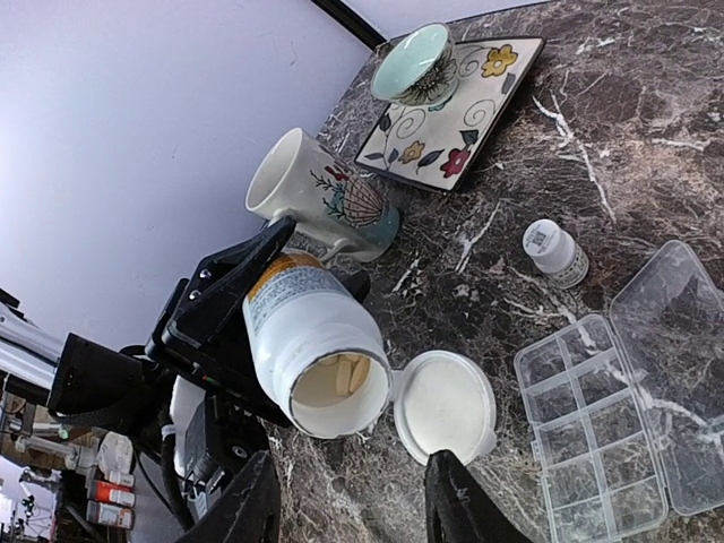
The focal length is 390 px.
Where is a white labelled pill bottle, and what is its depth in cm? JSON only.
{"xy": [302, 317], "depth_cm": 13.2}
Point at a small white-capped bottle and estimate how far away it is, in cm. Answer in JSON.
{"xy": [559, 257], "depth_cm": 20.6}
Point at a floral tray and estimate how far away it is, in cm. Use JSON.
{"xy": [423, 146], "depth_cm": 41.1}
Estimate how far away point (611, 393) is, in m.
0.183
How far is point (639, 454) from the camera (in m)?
0.155
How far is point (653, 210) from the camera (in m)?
0.200
